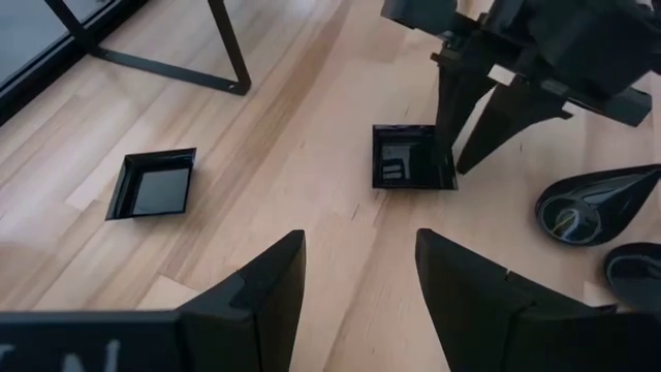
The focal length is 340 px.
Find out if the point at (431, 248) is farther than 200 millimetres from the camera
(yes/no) no
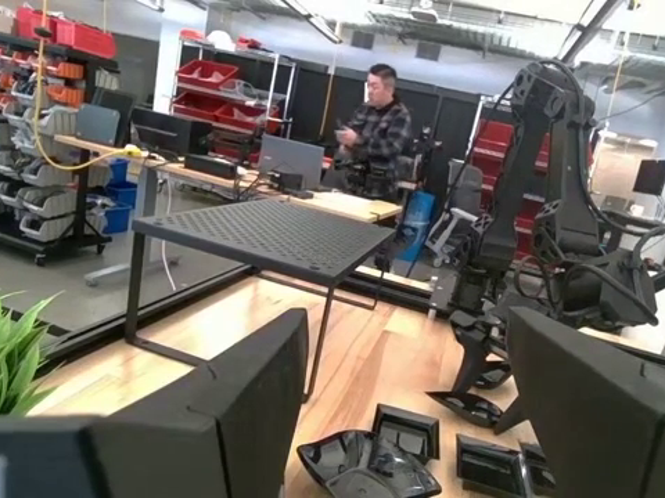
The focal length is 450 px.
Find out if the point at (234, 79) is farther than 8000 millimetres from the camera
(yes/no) no
